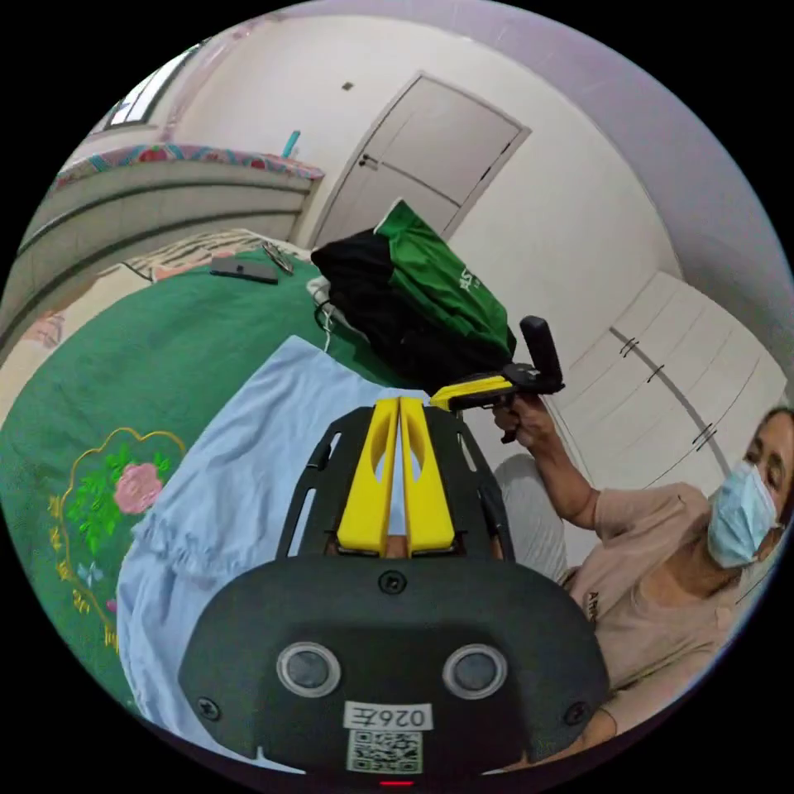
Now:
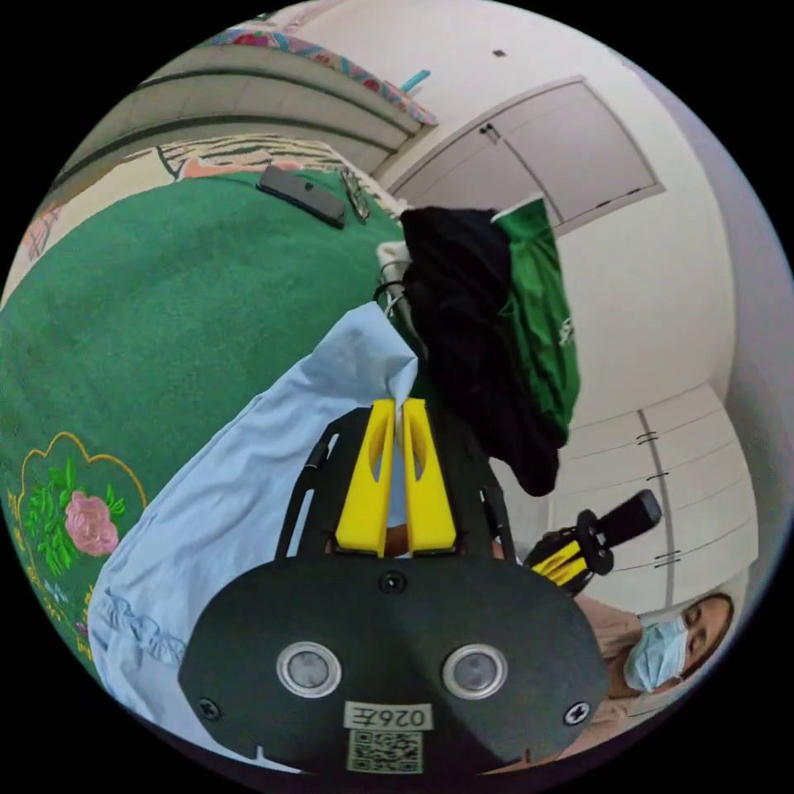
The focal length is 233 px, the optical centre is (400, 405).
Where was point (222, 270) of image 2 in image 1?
[210, 325]
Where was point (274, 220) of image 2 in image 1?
[231, 290]
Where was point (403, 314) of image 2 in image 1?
[339, 320]
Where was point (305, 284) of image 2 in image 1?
[265, 321]
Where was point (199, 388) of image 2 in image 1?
[214, 385]
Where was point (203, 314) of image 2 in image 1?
[206, 348]
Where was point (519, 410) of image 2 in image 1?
[444, 340]
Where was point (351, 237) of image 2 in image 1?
[286, 286]
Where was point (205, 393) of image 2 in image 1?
[218, 387]
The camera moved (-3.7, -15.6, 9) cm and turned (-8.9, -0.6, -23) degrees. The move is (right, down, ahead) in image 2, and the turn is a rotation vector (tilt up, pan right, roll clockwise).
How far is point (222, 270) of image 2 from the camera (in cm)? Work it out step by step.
Match in image 1: (210, 325)
Lens distortion: too large to triangulate
Depth ≈ 20.3 cm
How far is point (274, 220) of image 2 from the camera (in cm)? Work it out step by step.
Match in image 1: (231, 290)
Lens distortion: too large to triangulate
Depth ≈ 26.5 cm
